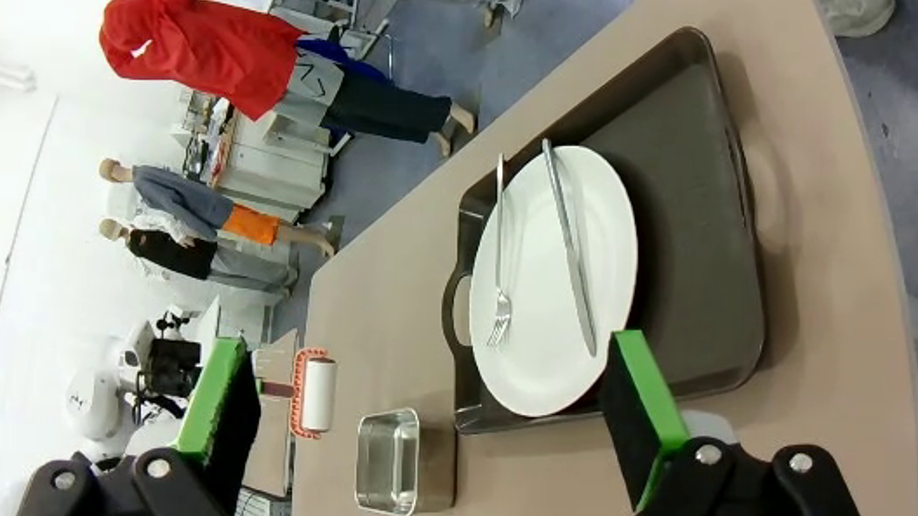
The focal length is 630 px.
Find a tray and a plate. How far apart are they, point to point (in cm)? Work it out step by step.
Tray: at (661, 125), depth: about 51.9 cm
Plate: at (541, 369), depth: about 56.3 cm
Difference in the image plane: about 24.2 cm
Depth difference = 56.3 - 51.9 = 4.4 cm
Distance = sqrt(difference in the image plane^2 + depth difference^2) = sqrt(24.2^2 + 4.4^2) = 24.6 cm
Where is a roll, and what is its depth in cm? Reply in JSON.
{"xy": [319, 395], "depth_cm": 86.7}
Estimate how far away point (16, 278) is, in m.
4.226
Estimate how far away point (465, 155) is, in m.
0.852
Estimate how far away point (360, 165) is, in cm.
441.9
